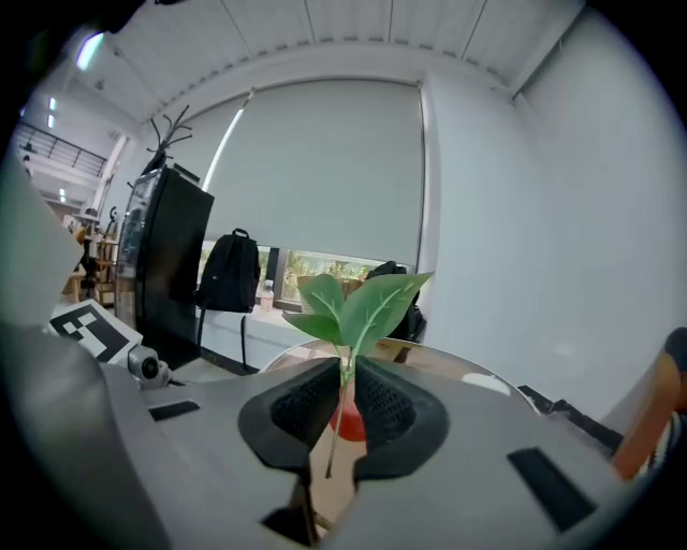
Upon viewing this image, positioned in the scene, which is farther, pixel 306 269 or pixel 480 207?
pixel 306 269

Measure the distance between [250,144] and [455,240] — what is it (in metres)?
1.697

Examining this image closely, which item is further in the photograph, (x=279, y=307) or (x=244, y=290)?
(x=279, y=307)

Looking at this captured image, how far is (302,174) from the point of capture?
0.995 m

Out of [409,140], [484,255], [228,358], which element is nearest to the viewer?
[484,255]

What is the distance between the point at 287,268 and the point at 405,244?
2.773 feet

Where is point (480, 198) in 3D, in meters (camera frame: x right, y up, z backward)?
(0.743, 0.444, -0.699)

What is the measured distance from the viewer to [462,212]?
0.707 m

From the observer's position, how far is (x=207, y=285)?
770 mm

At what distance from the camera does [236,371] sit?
0.804 m

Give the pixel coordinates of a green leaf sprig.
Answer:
(360,306)

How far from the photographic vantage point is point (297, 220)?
3.262ft

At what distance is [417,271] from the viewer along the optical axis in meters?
0.954

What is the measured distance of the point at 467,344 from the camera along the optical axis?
703 millimetres

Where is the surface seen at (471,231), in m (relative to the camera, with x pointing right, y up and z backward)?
(0.647, 0.241, -0.703)

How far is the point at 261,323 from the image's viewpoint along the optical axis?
2.564 ft

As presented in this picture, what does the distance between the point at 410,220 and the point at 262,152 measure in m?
1.261

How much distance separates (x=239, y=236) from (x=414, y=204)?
1.155m
